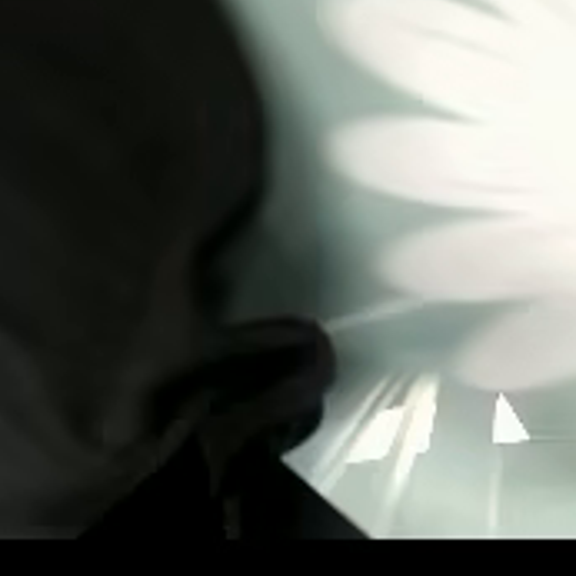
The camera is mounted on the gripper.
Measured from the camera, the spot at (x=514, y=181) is 130 millimeters away.
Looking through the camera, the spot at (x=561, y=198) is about 128 millimeters away.
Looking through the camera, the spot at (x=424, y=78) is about 127 millimeters away.
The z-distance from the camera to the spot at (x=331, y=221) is 153 millimeters.
